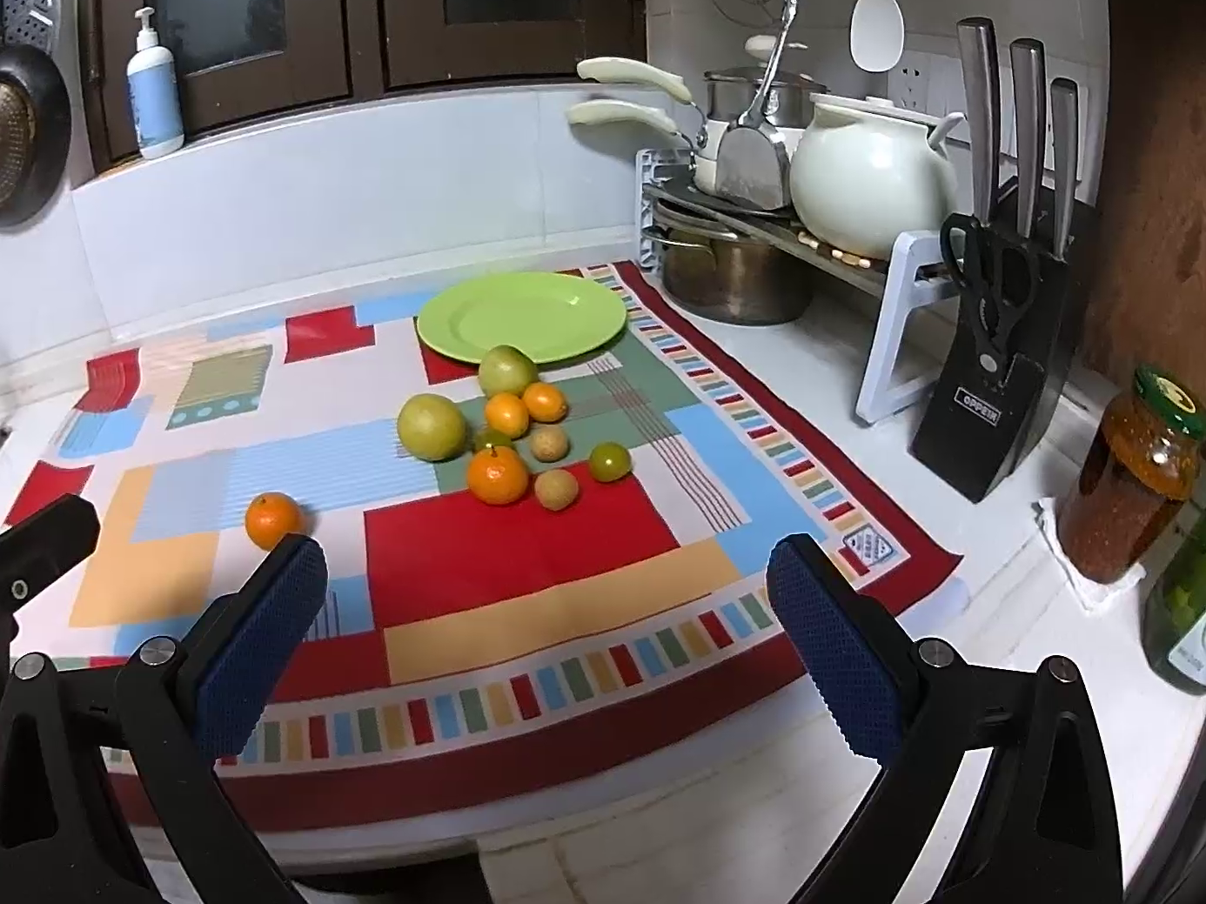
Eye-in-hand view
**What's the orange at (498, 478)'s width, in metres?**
0.041 metres

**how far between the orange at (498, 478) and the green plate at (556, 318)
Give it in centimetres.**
28.1 centimetres

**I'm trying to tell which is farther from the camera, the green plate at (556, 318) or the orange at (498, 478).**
The green plate

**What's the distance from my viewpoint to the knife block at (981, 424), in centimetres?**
29.9 centimetres

